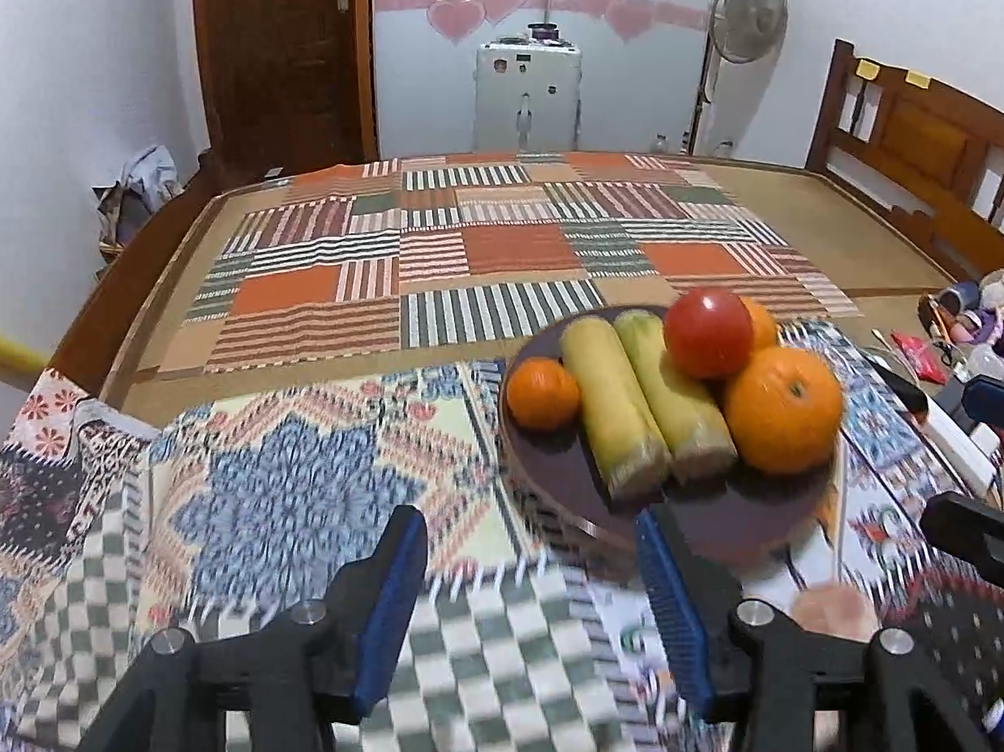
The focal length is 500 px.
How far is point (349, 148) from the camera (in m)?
2.283
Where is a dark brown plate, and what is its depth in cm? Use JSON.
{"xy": [733, 517], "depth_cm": 23.1}
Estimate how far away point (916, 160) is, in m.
1.025
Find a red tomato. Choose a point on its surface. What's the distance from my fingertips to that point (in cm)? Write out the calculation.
Where the fingertips would meet: pixel (535, 520), depth ≈ 13.1 cm
Red tomato: pixel (705, 326), depth ≈ 23.1 cm
Forward = object depth − fingertip depth = 23.1 − 13.1 = 10.0 cm
Right of the fingertips ≈ 8.3 cm
Down from the fingertips ≈ -6.6 cm
Total distance = √(forward² + right² + down²) = √(10.0² + 8.3² + (-6.6)²) = 14.6 cm
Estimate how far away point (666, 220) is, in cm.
95.7
